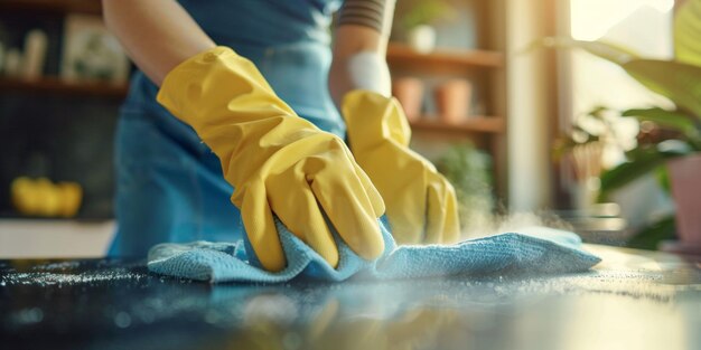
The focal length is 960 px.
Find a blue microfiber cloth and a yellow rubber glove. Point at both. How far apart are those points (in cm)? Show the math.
Blue microfiber cloth: pixel (386, 267), depth: about 78.3 cm
Yellow rubber glove: pixel (274, 159), depth: about 80.4 cm
Gap in the image plane: about 12.8 cm
Depth gap = 80.4 - 78.3 = 2.1 cm
Straight-line distance = sqrt(gap in the image plane^2 + depth gap^2) = sqrt(12.8^2 + 2.1^2) = 13.0 cm
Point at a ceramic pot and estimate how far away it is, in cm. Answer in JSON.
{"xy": [454, 101], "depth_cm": 244.8}
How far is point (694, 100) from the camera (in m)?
1.145
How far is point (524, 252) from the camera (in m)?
0.809
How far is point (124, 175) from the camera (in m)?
1.086
